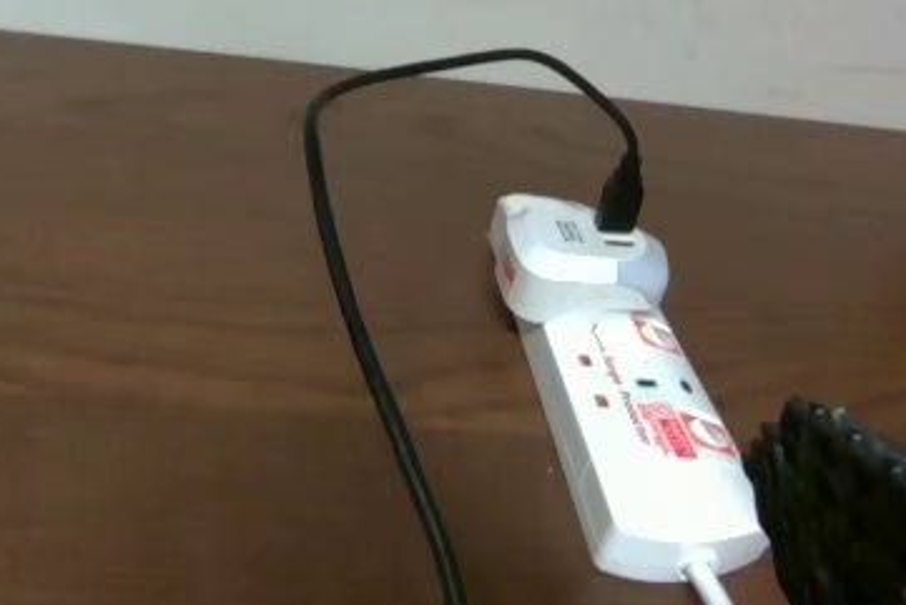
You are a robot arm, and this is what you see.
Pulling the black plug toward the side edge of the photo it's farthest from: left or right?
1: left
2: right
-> 1
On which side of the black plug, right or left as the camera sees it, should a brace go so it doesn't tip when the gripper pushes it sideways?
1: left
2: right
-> 2
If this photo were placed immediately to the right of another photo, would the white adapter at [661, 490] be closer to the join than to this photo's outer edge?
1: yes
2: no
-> 2
